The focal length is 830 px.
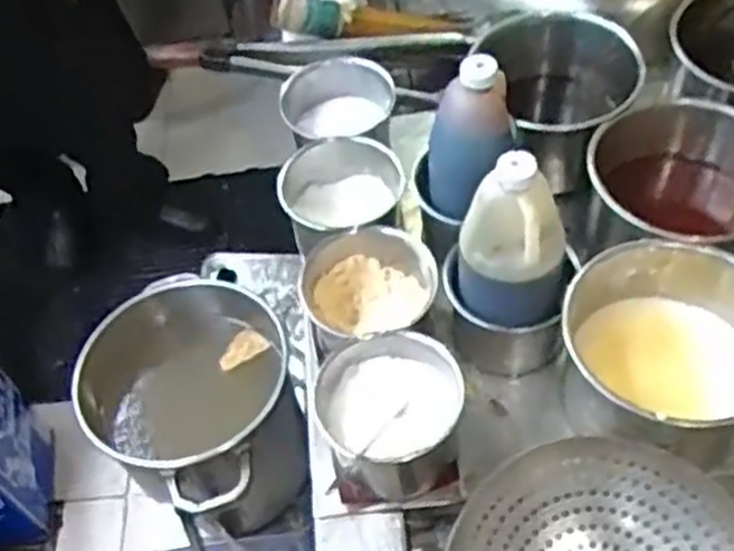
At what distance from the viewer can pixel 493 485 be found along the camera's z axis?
714 mm

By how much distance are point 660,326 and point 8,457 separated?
47.32 inches

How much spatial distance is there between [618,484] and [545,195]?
258 millimetres

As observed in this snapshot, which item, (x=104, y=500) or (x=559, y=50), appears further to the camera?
(x=104, y=500)

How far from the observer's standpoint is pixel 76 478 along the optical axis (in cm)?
169.5

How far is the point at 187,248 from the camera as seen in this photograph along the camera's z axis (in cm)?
206.2

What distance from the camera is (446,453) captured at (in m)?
0.742

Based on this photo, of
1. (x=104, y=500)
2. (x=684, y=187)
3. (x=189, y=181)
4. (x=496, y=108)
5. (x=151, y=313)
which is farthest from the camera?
(x=189, y=181)

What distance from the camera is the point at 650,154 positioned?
867 millimetres

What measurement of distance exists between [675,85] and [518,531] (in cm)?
52.9

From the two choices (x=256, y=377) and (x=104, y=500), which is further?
(x=104, y=500)

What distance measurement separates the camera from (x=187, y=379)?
3.875 feet

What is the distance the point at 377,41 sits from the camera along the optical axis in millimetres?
1081

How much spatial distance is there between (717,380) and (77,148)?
1739mm

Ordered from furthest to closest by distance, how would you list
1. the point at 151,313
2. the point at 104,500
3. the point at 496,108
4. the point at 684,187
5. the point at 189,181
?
the point at 189,181
the point at 104,500
the point at 151,313
the point at 684,187
the point at 496,108

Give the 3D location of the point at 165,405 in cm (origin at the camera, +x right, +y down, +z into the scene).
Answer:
(-28.6, 18.4, 117.6)

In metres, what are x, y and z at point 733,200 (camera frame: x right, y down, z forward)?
(0.366, -0.075, 0.840)

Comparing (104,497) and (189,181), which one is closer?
(104,497)

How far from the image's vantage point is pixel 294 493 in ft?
3.755

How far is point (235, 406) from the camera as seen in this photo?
1184 millimetres

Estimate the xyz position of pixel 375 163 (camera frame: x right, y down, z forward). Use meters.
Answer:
(0.009, -0.121, 0.908)

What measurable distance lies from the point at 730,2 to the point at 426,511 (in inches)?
25.96

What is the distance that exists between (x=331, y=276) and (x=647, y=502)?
1.171ft
